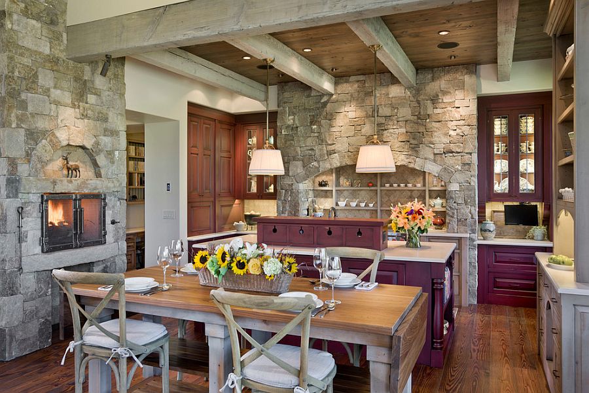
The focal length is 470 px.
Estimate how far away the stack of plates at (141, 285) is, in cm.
281.8
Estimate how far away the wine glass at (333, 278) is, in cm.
254.7
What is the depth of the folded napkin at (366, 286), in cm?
286.5
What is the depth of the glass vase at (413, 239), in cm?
436.7
